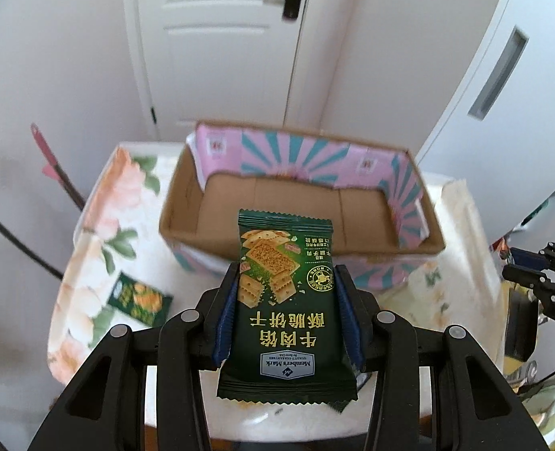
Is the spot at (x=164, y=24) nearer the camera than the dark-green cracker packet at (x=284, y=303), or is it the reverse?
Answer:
I'd say the dark-green cracker packet at (x=284, y=303).
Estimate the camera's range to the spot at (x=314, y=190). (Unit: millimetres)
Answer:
Estimated at 373 millimetres.
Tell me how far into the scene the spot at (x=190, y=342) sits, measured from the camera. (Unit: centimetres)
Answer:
Close to 7.1 centimetres.
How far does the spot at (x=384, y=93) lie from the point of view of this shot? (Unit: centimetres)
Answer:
Close to 52.0 centimetres.
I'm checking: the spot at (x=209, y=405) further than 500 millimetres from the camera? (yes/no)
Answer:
No
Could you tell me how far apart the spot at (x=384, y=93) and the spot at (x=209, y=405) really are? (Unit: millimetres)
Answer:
About 709 millimetres apart.
